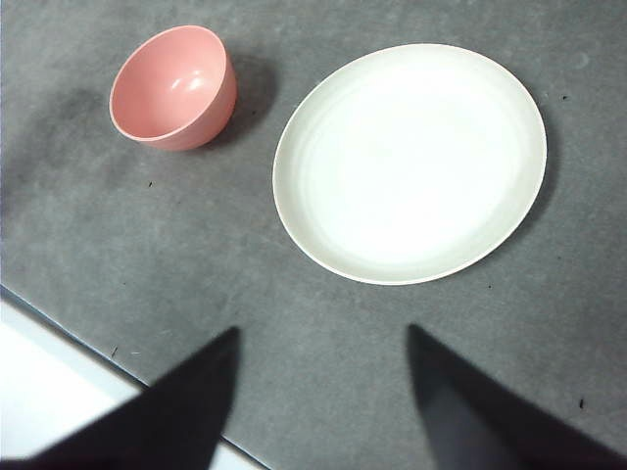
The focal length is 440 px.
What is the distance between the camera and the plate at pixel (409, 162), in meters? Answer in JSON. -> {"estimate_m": 0.349}
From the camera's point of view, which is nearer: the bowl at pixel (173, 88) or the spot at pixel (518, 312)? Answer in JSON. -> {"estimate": "spot at pixel (518, 312)"}
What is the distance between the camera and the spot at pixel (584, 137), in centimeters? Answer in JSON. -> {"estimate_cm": 31.9}
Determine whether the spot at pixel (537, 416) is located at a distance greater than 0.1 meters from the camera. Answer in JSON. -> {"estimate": false}
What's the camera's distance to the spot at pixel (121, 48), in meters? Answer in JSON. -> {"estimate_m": 0.523}
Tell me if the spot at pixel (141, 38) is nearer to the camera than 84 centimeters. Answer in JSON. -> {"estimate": true}
